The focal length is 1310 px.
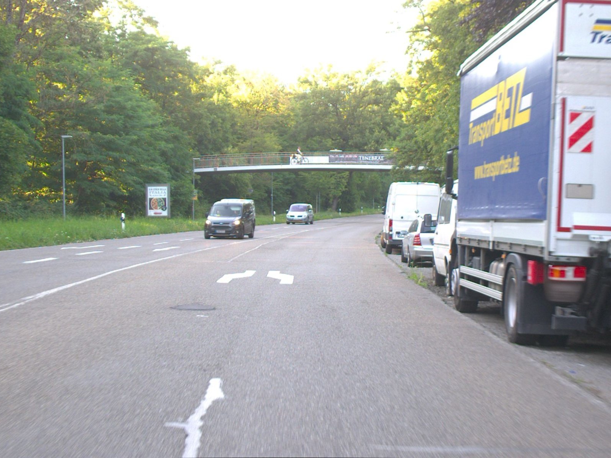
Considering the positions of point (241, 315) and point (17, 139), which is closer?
point (241, 315)

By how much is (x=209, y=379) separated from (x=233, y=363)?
97 cm

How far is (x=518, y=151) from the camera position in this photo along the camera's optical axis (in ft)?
52.7

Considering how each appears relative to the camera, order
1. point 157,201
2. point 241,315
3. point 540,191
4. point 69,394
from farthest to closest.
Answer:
point 157,201 → point 241,315 → point 540,191 → point 69,394

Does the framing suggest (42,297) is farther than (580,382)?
Yes

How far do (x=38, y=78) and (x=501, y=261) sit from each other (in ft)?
171

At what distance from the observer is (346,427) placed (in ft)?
29.9

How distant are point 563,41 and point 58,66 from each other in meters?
67.9

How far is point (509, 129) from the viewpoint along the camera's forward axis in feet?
55.3

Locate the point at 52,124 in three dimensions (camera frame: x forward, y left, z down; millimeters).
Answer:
(73398, 14267, -5860)

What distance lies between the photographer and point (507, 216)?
54.8 feet

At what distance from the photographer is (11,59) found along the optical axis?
61034 millimetres

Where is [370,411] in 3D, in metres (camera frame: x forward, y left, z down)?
(9.81, -0.49, 1.36)

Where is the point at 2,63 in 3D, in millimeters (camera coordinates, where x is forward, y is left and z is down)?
(60870, 14136, -7683)

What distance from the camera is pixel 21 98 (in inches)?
2641

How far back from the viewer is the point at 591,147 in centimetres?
1333

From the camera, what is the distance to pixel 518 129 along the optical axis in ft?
53.2

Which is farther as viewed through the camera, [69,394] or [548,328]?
[548,328]

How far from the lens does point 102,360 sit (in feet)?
41.4

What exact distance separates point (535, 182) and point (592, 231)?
68.5 inches

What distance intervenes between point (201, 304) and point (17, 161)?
1689 inches

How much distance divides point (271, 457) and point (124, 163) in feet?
232

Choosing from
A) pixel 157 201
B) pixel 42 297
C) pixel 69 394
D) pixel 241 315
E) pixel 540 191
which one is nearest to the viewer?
pixel 69 394
